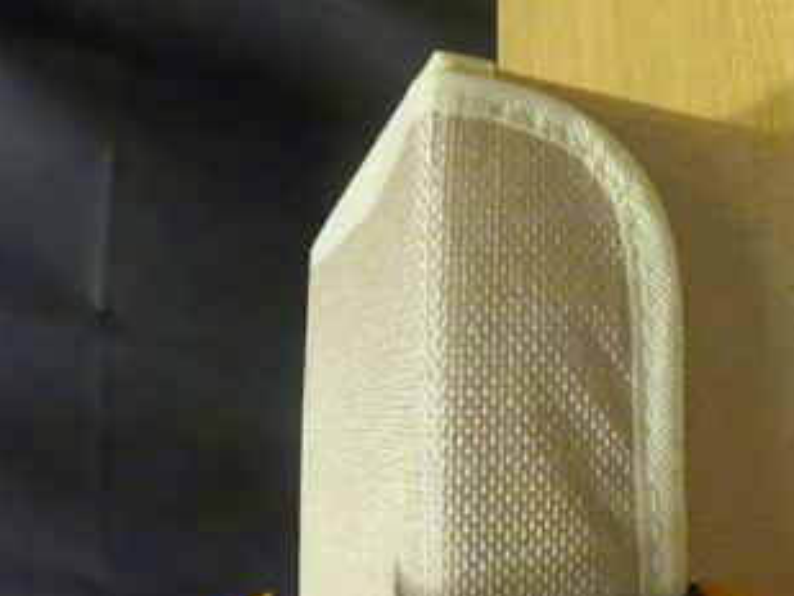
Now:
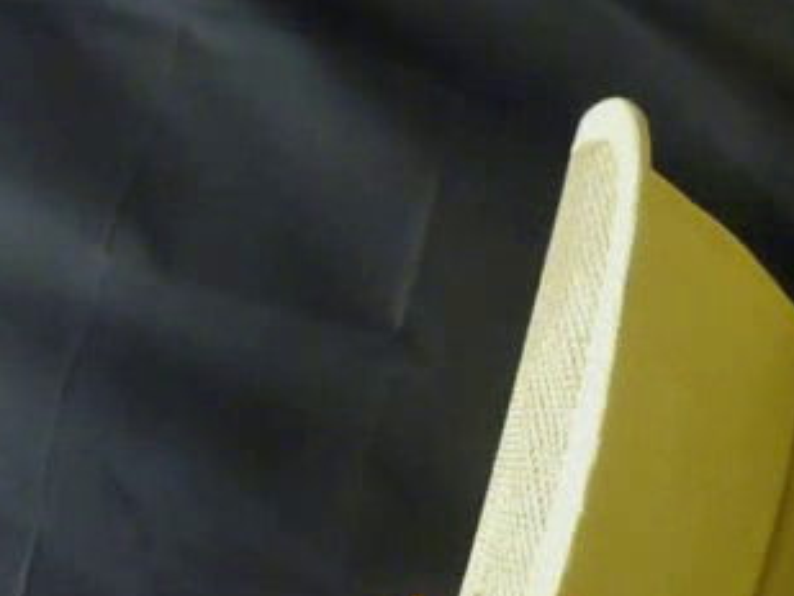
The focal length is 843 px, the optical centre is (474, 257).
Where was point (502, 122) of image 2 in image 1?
[169, 85]
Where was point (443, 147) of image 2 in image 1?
[113, 121]
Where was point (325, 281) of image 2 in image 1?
[20, 274]
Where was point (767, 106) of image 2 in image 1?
[432, 31]
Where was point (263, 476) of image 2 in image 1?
[6, 477]
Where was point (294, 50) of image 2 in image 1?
out of view
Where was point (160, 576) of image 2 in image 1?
out of view
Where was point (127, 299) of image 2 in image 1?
out of view
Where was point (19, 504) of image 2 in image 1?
out of view
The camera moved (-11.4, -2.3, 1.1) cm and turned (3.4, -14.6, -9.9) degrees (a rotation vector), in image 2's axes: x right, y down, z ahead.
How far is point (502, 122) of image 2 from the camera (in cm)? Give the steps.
Same point in image 1: (169, 85)
Lens distortion: too large to triangulate
Depth by eye ~ 99.1 cm
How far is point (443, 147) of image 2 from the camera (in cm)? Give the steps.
Same point in image 1: (113, 121)
Lens distortion: too large to triangulate
Depth by eye ~ 98.3 cm
